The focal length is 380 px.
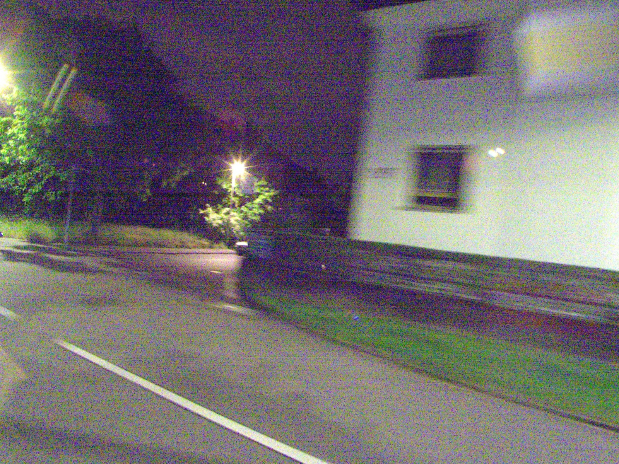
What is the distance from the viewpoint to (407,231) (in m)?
9.00

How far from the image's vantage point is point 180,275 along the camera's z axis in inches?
501

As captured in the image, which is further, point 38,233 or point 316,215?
point 38,233

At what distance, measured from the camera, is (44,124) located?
1841 centimetres

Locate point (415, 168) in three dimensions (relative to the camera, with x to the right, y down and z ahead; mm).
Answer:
(2536, -1466, 9367)

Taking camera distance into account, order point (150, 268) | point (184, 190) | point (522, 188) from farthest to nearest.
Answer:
point (184, 190)
point (150, 268)
point (522, 188)

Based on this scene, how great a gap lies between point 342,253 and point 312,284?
36.7 inches

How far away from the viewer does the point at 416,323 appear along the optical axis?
7.25 metres

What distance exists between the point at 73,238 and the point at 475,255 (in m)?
19.0

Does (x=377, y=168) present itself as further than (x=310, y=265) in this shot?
Yes

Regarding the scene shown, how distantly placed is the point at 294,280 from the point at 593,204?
20.0ft

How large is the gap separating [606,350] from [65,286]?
1020 centimetres

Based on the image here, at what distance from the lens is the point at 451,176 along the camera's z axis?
9.15 meters

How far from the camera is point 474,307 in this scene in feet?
22.6

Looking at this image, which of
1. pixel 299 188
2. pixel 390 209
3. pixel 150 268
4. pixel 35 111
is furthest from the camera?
pixel 299 188

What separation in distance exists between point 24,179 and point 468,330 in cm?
2648

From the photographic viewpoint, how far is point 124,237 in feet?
73.7

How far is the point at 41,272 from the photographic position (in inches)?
386

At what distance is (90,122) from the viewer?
53.7 feet

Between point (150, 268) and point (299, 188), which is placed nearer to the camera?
point (150, 268)

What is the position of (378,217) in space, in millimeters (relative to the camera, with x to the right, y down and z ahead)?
(1664, -341, 9298)

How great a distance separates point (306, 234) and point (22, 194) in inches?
912

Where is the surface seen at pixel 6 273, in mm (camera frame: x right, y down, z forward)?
(-7393, 964, 8952)
